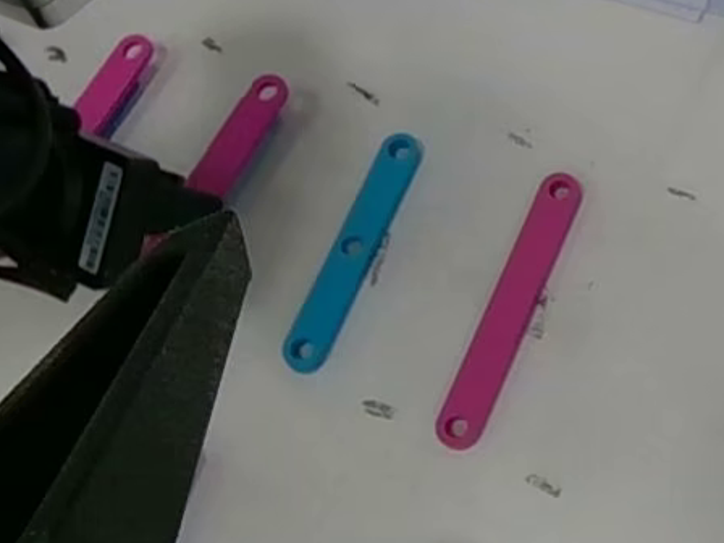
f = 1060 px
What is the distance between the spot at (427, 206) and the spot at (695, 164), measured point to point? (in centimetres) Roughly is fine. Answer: 12 cm.
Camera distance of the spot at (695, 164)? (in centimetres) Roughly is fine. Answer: 44 cm.
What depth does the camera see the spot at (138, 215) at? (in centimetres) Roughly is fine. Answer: 41 cm.
